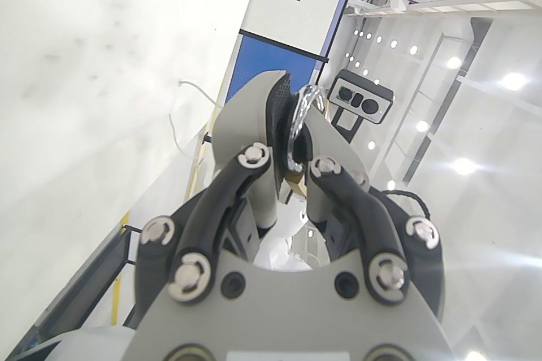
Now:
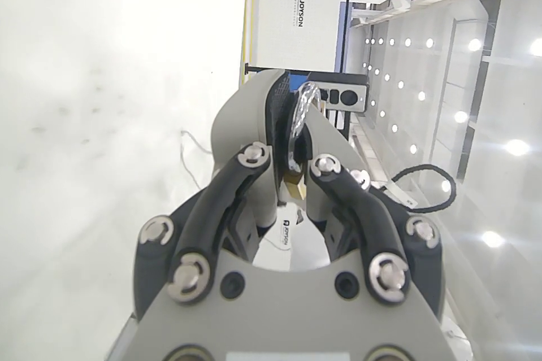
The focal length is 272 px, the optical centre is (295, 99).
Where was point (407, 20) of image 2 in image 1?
[399, 22]
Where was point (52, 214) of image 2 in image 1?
[46, 148]
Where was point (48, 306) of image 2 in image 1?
[22, 241]
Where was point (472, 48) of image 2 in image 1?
[450, 66]
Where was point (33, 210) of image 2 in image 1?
[29, 141]
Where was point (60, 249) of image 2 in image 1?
[46, 185]
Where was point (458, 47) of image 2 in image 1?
[438, 60]
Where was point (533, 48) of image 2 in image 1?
[504, 80]
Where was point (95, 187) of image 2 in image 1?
[91, 126]
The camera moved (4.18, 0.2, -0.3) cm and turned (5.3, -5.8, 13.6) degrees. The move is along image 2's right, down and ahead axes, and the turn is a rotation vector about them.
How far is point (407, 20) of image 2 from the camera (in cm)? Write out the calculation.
Same point in image 1: (399, 22)
Lens distortion: small
With the camera's turn undone = (399, 22) rotated by (-5.3, 5.8, -13.6) degrees = (410, 20)
Parallax in x = 410 - 407 = 3 px, too small to triangulate
Depth by eye ≈ 607.7 cm
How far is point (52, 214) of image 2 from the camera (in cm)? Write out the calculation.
Same point in image 1: (46, 148)
Lens distortion: too large to triangulate
Depth by eye ≈ 18.7 cm
